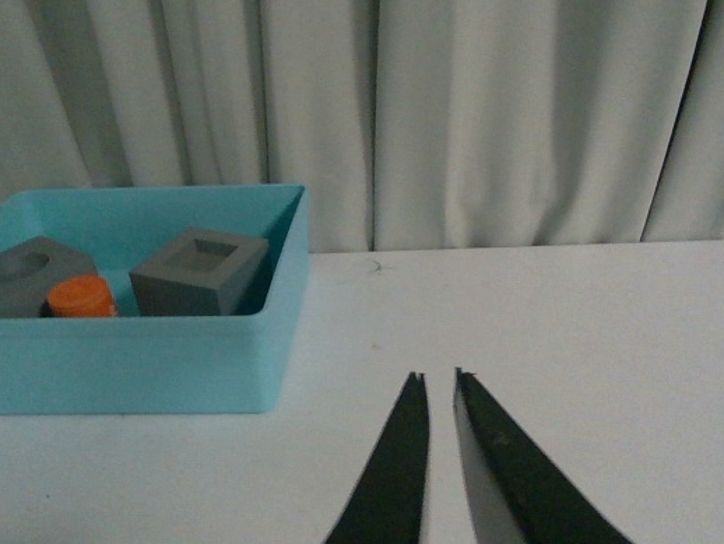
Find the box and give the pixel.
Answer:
[112, 329]

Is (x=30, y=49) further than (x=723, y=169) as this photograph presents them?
No

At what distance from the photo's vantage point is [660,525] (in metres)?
0.364

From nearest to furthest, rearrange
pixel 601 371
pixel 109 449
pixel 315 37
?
pixel 109 449 < pixel 601 371 < pixel 315 37

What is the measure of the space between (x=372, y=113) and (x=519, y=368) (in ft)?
0.966

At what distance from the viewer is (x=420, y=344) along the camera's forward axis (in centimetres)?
52.6

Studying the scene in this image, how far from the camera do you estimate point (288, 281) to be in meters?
0.494

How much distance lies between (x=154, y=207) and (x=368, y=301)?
25.3 centimetres

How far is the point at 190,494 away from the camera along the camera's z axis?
39.5 cm

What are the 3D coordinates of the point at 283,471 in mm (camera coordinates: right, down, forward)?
(-57, 146, 409)

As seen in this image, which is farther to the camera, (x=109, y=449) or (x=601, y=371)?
(x=601, y=371)

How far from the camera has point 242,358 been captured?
415mm

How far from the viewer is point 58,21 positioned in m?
0.544

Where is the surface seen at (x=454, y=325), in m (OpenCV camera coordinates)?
(0.092, 0.052, 0.549)

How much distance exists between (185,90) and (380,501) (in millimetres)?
559

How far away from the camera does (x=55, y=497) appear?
1.301 feet

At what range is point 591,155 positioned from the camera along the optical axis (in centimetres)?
60.0

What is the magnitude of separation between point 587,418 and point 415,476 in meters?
0.420
